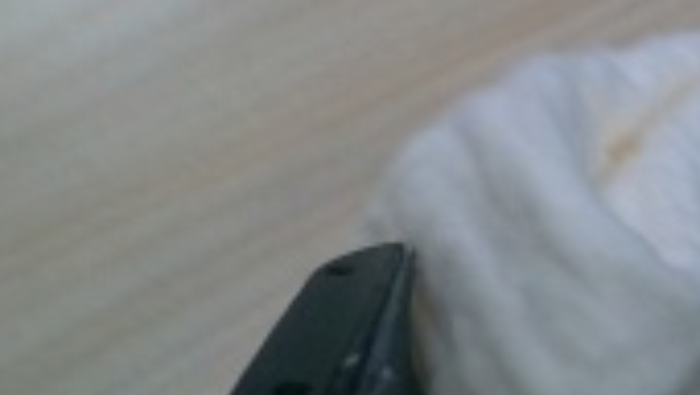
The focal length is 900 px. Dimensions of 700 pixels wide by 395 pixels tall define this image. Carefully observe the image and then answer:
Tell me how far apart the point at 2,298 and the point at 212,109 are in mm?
51

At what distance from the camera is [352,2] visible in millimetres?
201

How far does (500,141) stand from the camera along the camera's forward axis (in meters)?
0.13

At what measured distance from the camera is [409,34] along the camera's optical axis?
197mm

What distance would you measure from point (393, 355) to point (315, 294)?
0.01m

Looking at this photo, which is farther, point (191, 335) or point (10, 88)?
point (10, 88)

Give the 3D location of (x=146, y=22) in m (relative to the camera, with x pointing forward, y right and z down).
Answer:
(0.192, -0.039, -0.035)

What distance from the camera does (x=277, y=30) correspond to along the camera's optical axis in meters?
0.19

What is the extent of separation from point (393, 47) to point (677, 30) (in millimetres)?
69

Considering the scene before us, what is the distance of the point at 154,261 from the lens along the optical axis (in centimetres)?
16.1

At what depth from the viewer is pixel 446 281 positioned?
11.2cm

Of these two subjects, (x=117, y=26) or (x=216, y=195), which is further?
(x=117, y=26)

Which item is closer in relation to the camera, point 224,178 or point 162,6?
point 224,178

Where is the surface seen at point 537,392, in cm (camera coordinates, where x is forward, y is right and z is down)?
(9.6, 2.1, 2.2)

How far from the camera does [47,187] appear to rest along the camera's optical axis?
6.63 inches

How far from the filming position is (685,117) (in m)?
0.14

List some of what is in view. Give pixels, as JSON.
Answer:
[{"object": "cloth", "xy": [644, 257]}]

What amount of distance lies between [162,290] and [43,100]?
0.05 meters
